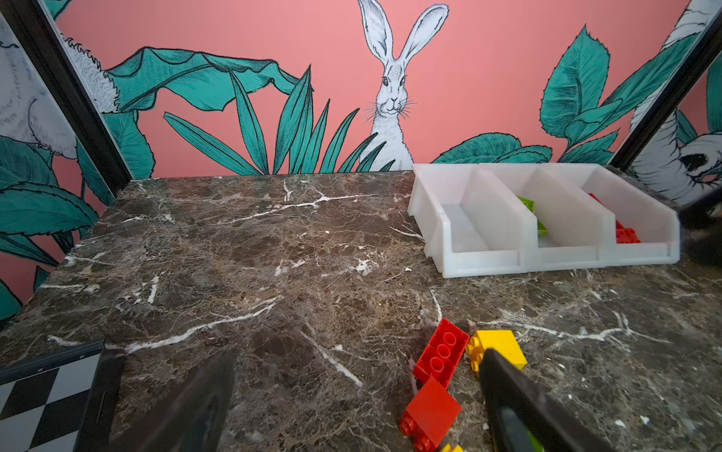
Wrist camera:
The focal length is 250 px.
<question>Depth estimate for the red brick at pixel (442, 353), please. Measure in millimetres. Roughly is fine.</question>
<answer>263</answer>
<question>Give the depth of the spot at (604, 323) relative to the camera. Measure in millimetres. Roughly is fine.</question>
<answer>318</answer>
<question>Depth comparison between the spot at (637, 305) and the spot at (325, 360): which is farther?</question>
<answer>spot at (637, 305)</answer>
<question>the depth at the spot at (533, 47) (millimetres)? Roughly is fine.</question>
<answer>493</answer>
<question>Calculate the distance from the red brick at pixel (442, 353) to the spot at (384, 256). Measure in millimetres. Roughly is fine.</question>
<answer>146</answer>
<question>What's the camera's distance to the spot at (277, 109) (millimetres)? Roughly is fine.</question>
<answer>478</answer>
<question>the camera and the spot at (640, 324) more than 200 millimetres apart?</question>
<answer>yes</answer>
